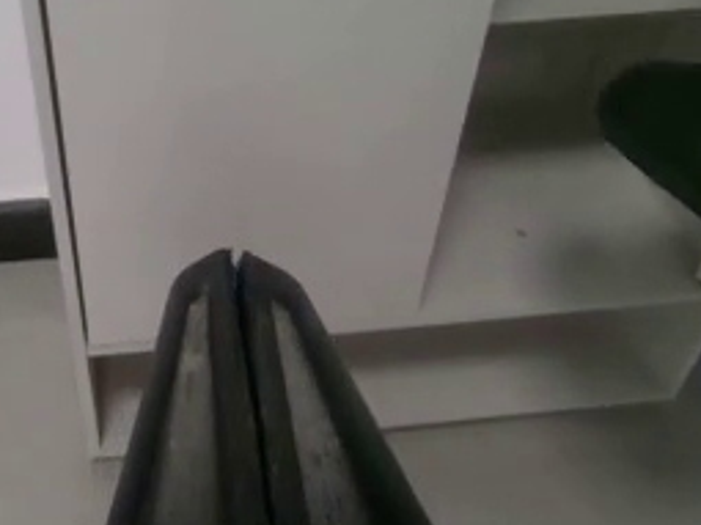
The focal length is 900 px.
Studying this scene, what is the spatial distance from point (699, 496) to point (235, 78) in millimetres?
472

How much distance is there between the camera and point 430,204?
525mm

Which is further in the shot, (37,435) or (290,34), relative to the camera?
(37,435)

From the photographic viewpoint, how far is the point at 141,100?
422 mm

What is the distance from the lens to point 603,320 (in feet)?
2.465

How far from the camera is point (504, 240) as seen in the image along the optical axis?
65.2 centimetres

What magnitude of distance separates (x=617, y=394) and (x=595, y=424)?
30 mm

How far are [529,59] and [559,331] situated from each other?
21.2 cm

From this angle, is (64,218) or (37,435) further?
(37,435)

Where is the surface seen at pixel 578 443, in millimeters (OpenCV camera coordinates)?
(164, 136, 702)

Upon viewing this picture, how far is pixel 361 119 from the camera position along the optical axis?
471 millimetres

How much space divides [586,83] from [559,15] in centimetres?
24.4

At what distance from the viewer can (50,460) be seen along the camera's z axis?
604 mm

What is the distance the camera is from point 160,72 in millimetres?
417

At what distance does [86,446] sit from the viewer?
0.611 m

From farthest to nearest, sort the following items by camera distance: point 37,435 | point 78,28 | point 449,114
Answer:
point 37,435 → point 449,114 → point 78,28

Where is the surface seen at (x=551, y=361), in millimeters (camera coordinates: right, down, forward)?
(148, 77, 728)

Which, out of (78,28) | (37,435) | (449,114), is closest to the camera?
(78,28)

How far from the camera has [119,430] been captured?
24.05 inches

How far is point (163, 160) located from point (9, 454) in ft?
0.936

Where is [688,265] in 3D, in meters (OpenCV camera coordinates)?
(0.219, 0.003, 0.654)

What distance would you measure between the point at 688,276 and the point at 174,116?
0.382 meters
